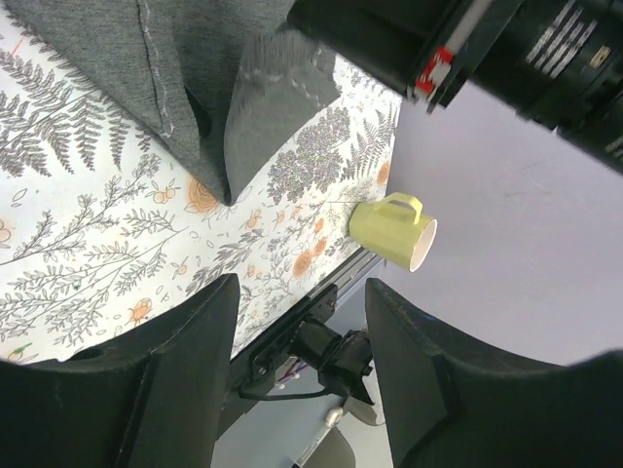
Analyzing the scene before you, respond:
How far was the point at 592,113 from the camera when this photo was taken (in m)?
0.173

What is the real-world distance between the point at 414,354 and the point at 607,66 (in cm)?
16.7

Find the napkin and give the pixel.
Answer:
(108, 68)

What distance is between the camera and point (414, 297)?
0.791 metres

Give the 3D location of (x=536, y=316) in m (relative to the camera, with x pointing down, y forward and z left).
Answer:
(0.132, 0.635, -0.392)

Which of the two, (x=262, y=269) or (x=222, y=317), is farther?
(x=262, y=269)

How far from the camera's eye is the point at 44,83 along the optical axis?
0.665ft

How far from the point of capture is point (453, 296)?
0.728 m

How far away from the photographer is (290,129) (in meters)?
0.348

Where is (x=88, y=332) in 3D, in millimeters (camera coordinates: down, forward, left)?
(72, 286, 163)

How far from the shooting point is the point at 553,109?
18.0cm

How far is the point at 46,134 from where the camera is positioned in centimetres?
21.3

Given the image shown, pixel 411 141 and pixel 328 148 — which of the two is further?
pixel 411 141

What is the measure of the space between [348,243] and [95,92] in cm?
44.5

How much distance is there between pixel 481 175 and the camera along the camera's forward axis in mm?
593

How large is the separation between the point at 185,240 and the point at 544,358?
0.653 m

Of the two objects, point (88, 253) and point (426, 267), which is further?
point (426, 267)

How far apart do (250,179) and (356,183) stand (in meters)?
0.248
